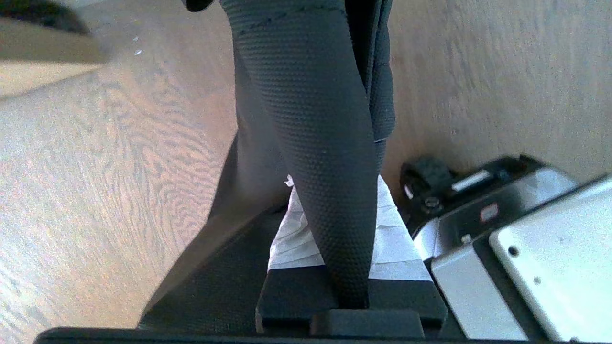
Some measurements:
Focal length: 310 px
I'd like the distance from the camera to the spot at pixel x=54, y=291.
24.7 inches

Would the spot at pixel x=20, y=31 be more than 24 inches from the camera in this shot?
No

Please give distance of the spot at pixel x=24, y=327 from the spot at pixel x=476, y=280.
34.2 inches

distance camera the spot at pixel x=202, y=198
24.9 inches

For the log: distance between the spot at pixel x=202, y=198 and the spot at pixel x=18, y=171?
12.1 inches

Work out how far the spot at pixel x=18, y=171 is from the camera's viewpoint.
21.0 inches

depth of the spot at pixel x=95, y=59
18.2 inches

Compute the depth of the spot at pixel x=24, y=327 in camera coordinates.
25.3 inches

